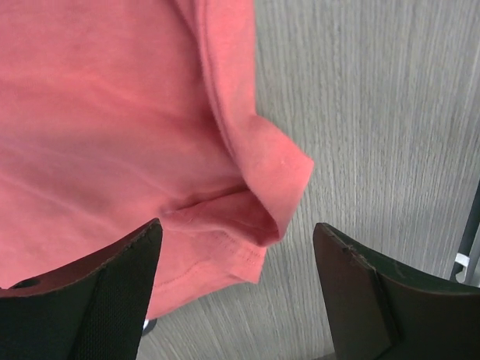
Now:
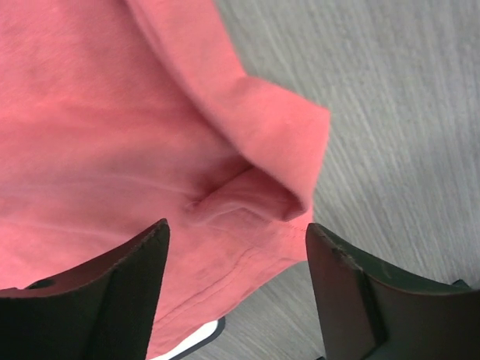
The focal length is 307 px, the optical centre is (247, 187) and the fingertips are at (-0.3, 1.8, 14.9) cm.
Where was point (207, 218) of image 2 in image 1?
[180, 223]
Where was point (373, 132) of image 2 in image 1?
[335, 190]
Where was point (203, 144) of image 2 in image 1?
[208, 160]
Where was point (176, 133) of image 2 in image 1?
[189, 143]
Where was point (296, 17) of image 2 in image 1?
[308, 84]
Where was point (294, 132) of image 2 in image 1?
[286, 171]
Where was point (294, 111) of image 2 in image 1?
[289, 154]
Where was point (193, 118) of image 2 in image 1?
[206, 135]
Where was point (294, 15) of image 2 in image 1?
[308, 81]
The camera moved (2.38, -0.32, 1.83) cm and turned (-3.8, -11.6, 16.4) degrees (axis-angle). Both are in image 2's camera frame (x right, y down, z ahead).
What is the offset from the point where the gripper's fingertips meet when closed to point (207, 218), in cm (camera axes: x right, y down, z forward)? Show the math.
Same point in image 1: (180, 223)
Lens distortion: small
Corrected for the turn = (180, 223) rotated by (3.8, 11.6, -16.4) degrees = (252, 210)
Disparity in x = 252 - 207 = 45 px
Pixels from centre = 252 - 247 = 5 px
Depth = (focal length × move right - pixels from centre × move ahead) / disparity = (307 × 2.38 - 5 × 1.83) / 45 = (730.66 - 9.15) / 45 = 721.51 / 45 = 16.0 cm
Right of the camera = (x - centre x) × depth / focal length = (207 - 247) × 16.0 / 307 = -2.1 cm
Down from the camera = (y - centre y) × depth / focal length = (218 - 187) × 16.0 / 307 = 1.6 cm
From the fingertips = (right, down, depth) - fingertips = (-2.1, 1.6, 16.0) - (-0.3, 1.8, 14.9) = (-1.8, -0.2, 1.1) cm
Is that point where the fingertips would close? maybe
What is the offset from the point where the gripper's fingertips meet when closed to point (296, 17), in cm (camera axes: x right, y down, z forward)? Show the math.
Same point in image 1: (308, 84)
Lens distortion: small
Corrected for the turn = (308, 84) rotated by (3.8, 11.6, -16.4) degrees = (340, 31)
Disparity in x = 340 - 296 = 44 px
Pixels from centre = 340 - 247 = 93 px
Depth = (focal length × move right - pixels from centre × move ahead) / disparity = (307 × 2.38 - 93 × 1.83) / 44 = (730.66 - 170.19) / 44 = 560.47 / 44 = 12.7 cm
Right of the camera = (x - centre x) × depth / focal length = (296 - 247) × 12.7 / 307 = 2.0 cm
Down from the camera = (y - centre y) × depth / focal length = (17 - 187) × 12.7 / 307 = -7.0 cm
From the fingertips = (right, down, depth) - fingertips = (2.0, -7.0, 12.7) - (-0.3, 1.8, 14.9) = (2.3, -8.8, -2.2) cm
Is that point where the fingertips would close? no
